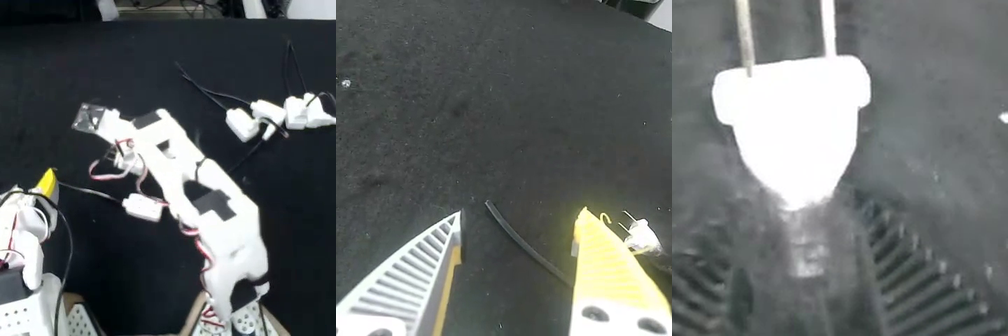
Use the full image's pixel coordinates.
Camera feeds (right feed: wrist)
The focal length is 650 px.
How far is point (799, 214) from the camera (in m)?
0.111
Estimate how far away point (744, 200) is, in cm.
11.1
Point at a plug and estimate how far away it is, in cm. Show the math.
Pixel: (791, 122)
Edges: (720, 120), (861, 63)
Size in the image = √((861 - 720)² + (120 - 63)²) = 152 px
Physical size ≈ 2.4 cm
Depth = focal length × physical size / size in the image = 650 × 2.4 / 152 = 10.3 cm
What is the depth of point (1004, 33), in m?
0.107
